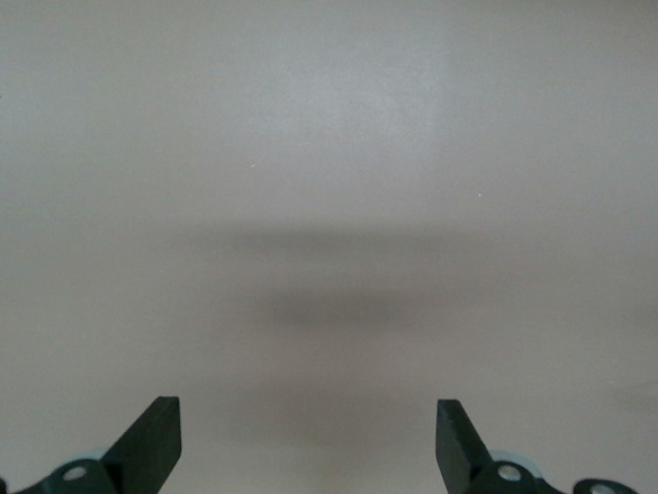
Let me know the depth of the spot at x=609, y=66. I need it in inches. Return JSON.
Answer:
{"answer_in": 19}
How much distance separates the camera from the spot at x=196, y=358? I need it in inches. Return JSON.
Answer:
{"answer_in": 23}
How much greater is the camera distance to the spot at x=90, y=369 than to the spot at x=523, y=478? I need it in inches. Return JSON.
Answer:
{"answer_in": 19}
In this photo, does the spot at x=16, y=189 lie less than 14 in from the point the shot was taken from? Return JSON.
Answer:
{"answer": false}
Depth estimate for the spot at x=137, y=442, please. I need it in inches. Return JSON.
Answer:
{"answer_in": 5}
